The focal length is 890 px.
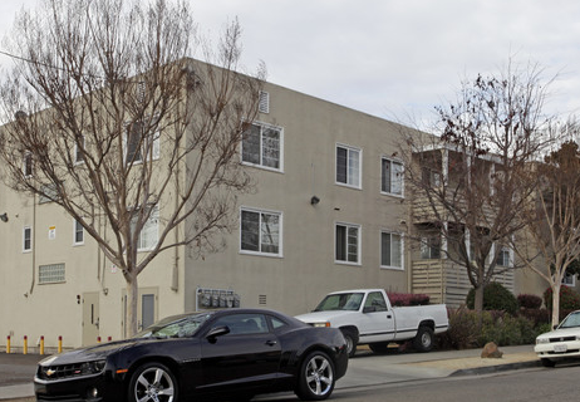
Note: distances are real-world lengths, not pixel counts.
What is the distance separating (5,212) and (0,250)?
144cm

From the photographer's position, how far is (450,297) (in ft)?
104

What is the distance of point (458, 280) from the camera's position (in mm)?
32183

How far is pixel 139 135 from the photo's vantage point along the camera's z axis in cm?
1510

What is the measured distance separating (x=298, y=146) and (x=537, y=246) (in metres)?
7.84

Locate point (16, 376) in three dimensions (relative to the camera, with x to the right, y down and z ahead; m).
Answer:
(-5.61, 3.60, 18.16)

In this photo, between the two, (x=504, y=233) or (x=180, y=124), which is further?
(x=504, y=233)

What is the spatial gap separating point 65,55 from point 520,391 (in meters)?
8.85

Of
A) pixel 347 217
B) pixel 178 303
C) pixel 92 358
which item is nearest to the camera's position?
pixel 92 358

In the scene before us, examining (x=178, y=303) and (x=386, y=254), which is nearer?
(x=178, y=303)

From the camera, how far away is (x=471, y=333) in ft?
78.6

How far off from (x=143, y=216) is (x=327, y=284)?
1369 centimetres

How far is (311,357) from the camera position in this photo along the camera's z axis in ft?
40.8

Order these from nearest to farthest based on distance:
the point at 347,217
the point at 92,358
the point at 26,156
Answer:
the point at 92,358 < the point at 26,156 < the point at 347,217

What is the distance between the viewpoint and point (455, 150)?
24.9 m

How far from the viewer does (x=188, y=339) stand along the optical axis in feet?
37.4

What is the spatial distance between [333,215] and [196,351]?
17705mm

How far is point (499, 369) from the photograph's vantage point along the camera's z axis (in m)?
18.8

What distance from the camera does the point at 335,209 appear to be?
2887 cm

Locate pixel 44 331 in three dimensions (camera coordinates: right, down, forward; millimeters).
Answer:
(-8055, 4264, 29020)

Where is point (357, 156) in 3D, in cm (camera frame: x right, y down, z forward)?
(227, -151, 3003)

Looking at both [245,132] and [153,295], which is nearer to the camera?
[245,132]

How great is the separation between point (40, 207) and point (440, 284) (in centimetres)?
1390
